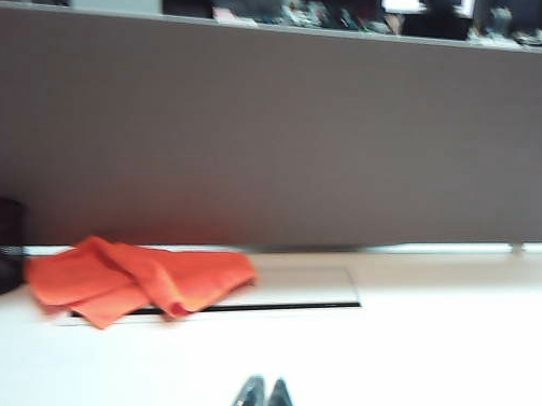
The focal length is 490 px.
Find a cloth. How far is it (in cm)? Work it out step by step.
Pixel: (103, 280)
Endpoints: (25, 274), (222, 296)
Size in the image = √((222 - 25)² + (296 - 274)²) = 198 px
True size ≈ 26.5 cm
Distance = focal length · true size / size in the image = 490 · 26.5 / 198 = 65.6 cm
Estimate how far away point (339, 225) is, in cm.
76.6
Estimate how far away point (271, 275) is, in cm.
73.2
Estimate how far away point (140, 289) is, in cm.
65.7
